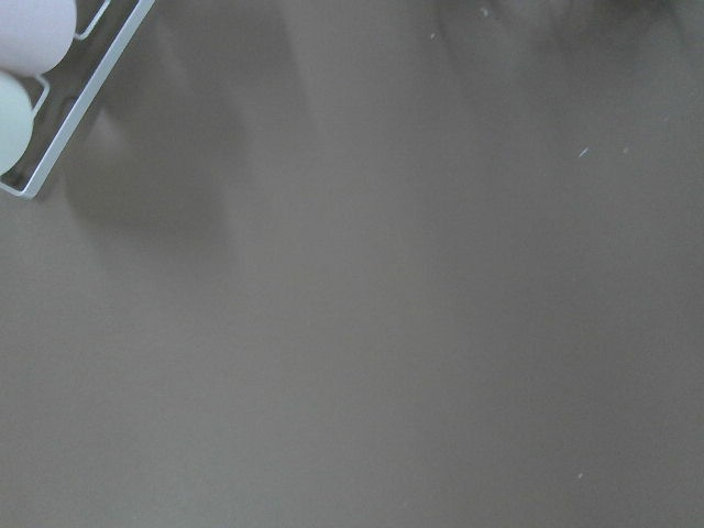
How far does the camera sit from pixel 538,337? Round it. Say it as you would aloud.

fifteen inches

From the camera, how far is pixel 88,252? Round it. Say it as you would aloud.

fifteen inches

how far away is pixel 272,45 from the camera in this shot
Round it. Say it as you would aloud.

sixteen inches

